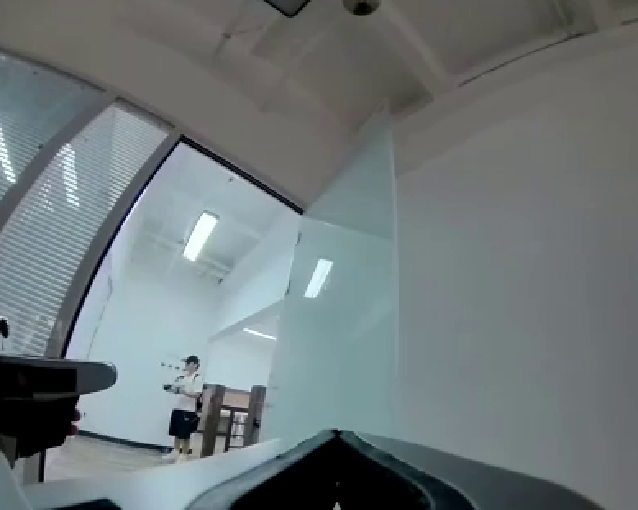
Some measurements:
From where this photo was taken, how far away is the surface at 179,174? about 3.216 m
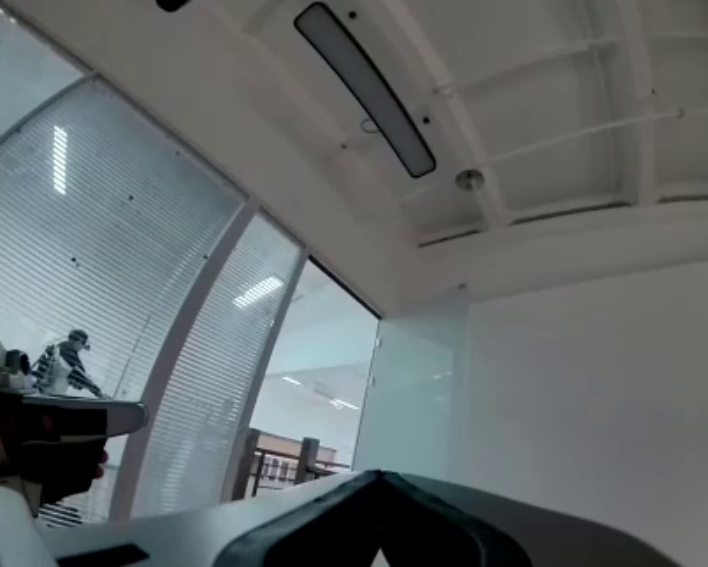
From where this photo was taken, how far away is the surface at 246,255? about 1.487 m
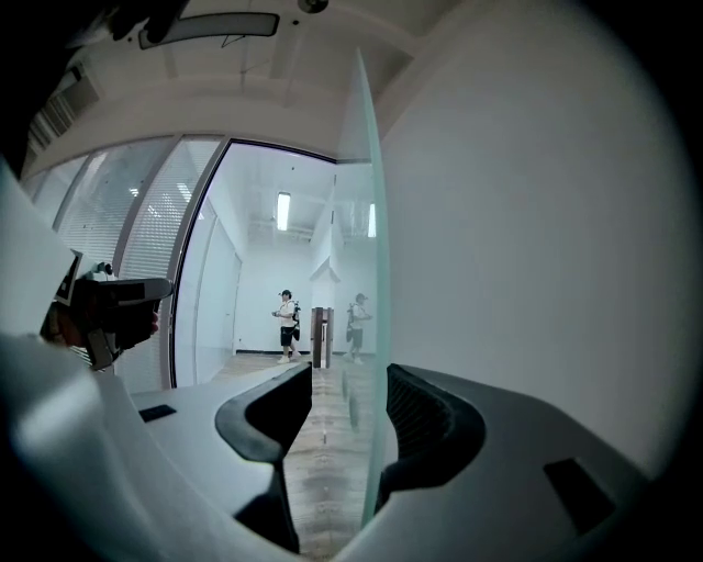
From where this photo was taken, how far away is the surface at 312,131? about 1.139 m
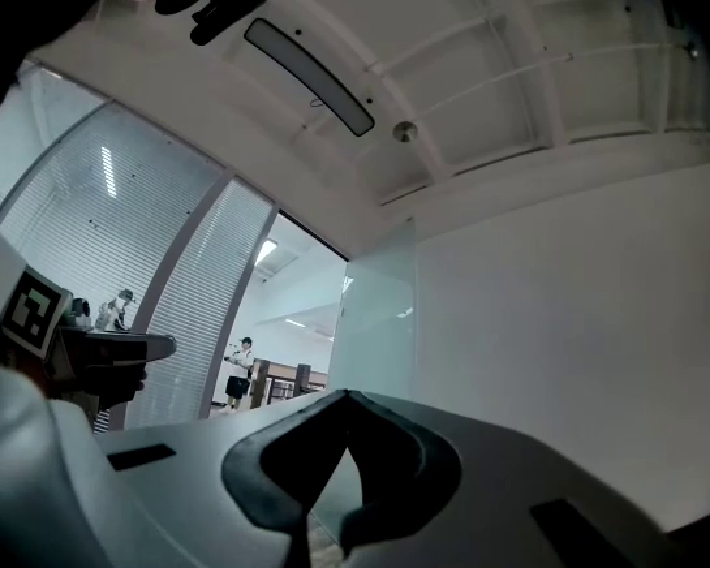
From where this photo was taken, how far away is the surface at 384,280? about 1.478 m
